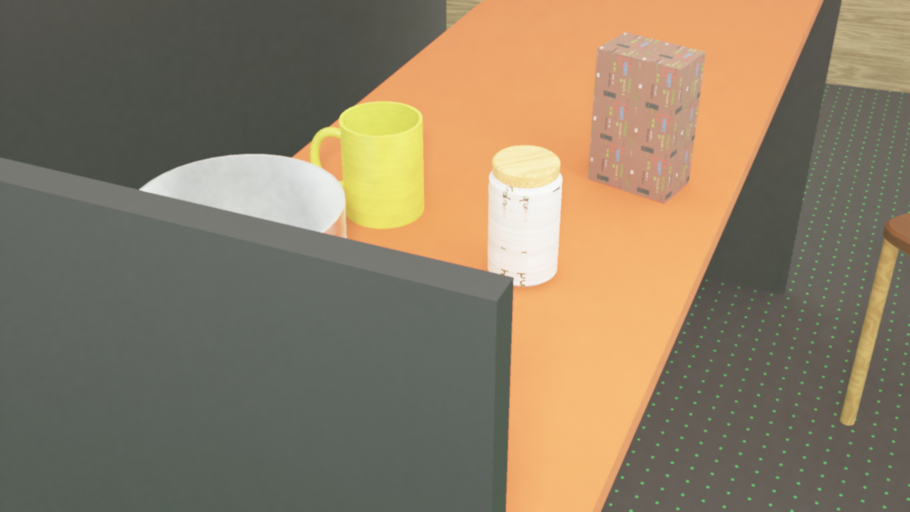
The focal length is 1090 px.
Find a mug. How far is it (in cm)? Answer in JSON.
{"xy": [379, 163], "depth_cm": 114.8}
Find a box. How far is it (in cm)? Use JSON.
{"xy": [645, 115], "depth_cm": 119.9}
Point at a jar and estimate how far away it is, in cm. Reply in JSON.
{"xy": [524, 215], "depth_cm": 104.2}
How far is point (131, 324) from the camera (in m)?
0.560
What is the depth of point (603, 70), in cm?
120.6
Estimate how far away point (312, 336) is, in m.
0.511
